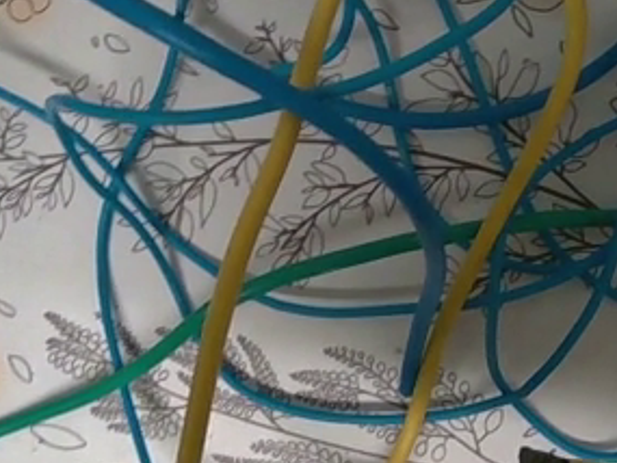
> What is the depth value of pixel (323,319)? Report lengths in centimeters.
15.5 centimeters
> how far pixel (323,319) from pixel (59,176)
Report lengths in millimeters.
57 millimeters
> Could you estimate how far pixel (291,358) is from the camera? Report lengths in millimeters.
157 millimeters
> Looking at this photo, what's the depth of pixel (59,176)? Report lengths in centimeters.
16.1 centimeters
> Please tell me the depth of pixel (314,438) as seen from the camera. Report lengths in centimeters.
15.8 centimeters
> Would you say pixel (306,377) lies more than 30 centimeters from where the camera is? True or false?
false
